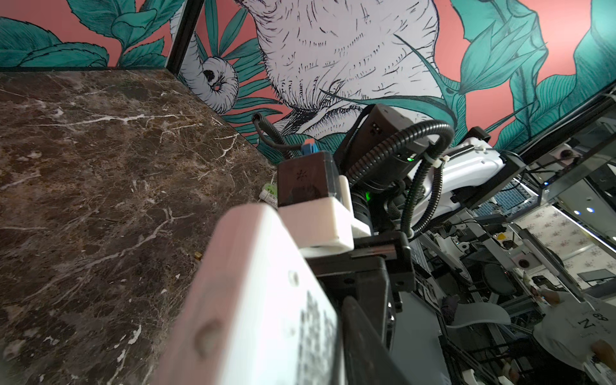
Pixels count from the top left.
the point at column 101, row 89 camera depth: 48.7 centimeters
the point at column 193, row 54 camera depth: 73.9 centimeters
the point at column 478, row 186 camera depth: 36.9 centimeters
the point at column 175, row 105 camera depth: 61.6 centimeters
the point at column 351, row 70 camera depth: 64.3 centimeters
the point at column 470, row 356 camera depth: 6.3 centimeters
